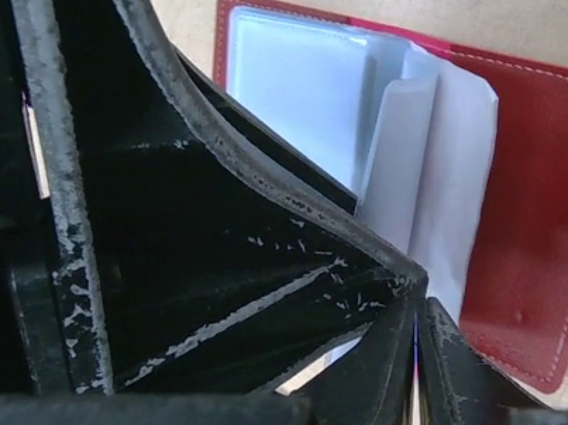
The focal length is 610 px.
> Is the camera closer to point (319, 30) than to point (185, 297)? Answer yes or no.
no
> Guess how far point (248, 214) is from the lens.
around 0.117 meters
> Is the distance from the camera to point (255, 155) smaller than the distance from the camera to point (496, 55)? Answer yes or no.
yes
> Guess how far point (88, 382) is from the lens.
around 0.105 meters
